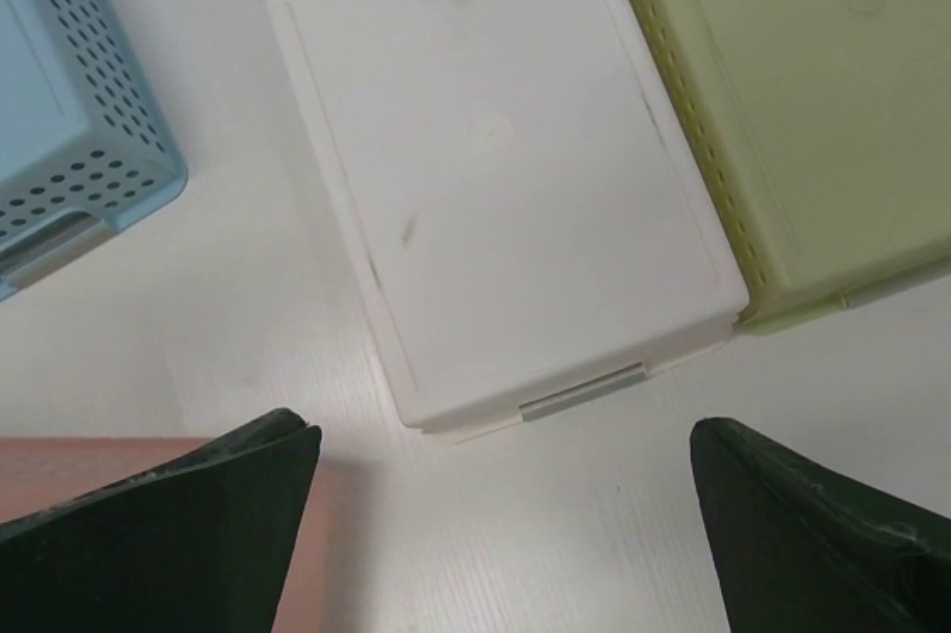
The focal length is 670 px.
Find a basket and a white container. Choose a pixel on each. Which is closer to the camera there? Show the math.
Basket: at (75, 155), depth ≈ 39.0 cm
White container: at (536, 240), depth ≈ 35.0 cm
Comparison: 35.0 < 39.0
Closer to the camera: white container
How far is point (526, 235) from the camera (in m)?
0.35
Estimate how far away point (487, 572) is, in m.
0.42
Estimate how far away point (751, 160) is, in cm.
34.6
